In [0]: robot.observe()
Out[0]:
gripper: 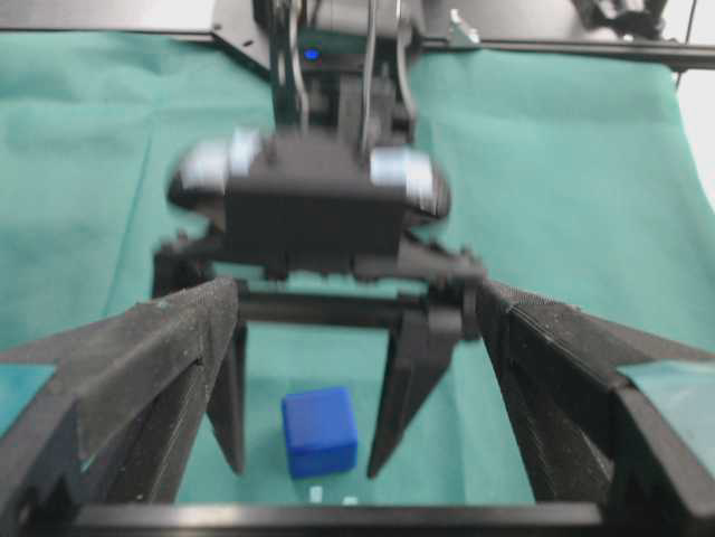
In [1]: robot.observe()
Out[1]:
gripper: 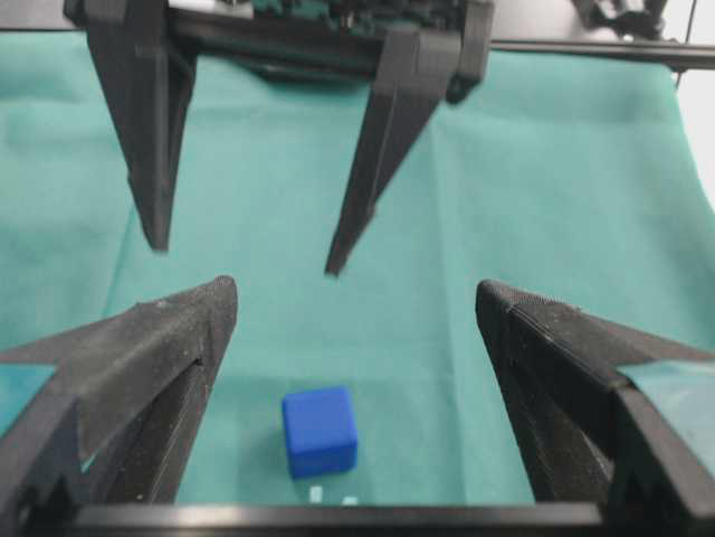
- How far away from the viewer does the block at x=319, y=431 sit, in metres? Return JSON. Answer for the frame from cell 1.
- {"answer_m": 0.389}
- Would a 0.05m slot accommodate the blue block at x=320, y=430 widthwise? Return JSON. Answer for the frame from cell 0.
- {"answer": true}
